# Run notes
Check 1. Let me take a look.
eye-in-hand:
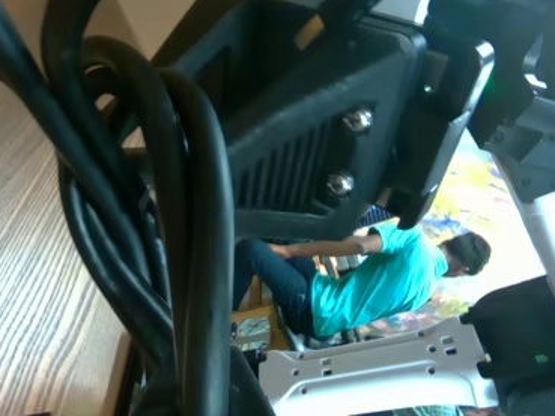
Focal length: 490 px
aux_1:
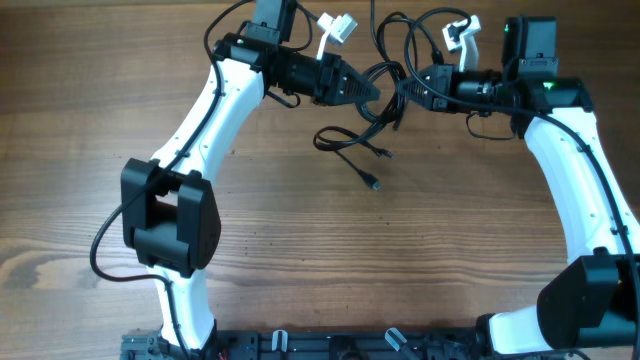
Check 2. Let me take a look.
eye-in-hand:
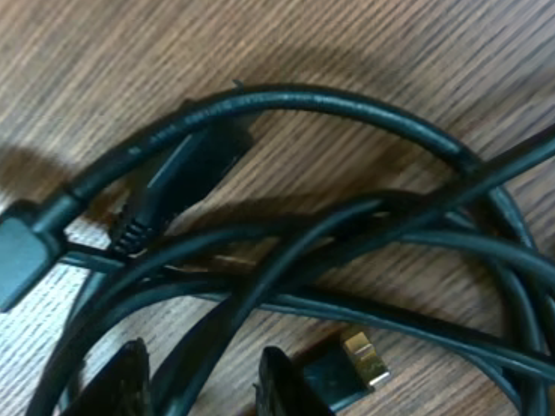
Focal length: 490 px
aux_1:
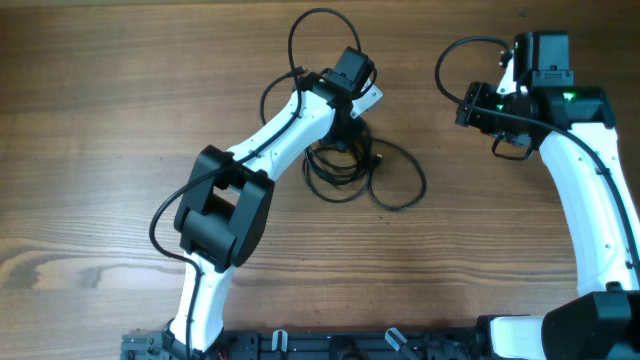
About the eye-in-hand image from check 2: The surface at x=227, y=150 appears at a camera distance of 11.6 centimetres.
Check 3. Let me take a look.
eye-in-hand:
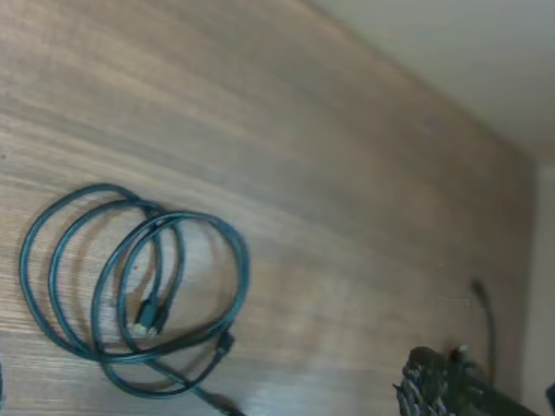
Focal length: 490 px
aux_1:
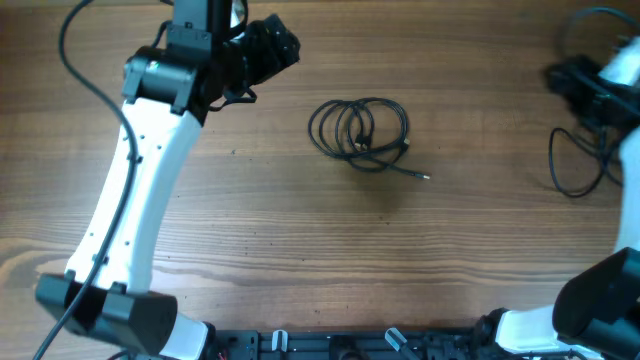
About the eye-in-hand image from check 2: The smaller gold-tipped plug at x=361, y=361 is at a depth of 13.0 centimetres.
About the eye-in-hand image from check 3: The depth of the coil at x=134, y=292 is 39.9 centimetres.
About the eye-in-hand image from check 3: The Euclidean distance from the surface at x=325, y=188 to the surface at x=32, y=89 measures 32.8 centimetres.
